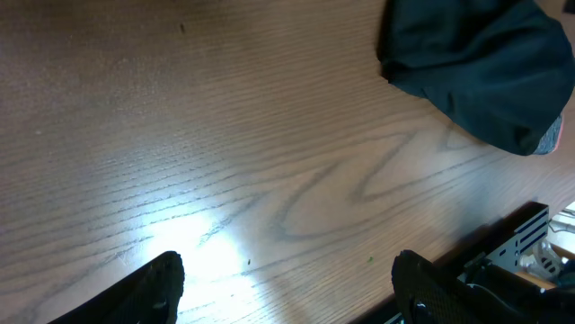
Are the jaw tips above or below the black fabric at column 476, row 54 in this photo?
Below.
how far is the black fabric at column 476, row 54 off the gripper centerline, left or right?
19 centimeters to the right.
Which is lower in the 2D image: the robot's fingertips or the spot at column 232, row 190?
The robot's fingertips.
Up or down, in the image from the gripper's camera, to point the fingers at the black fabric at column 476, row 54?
Up.
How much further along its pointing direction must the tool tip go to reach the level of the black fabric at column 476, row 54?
24 centimeters.
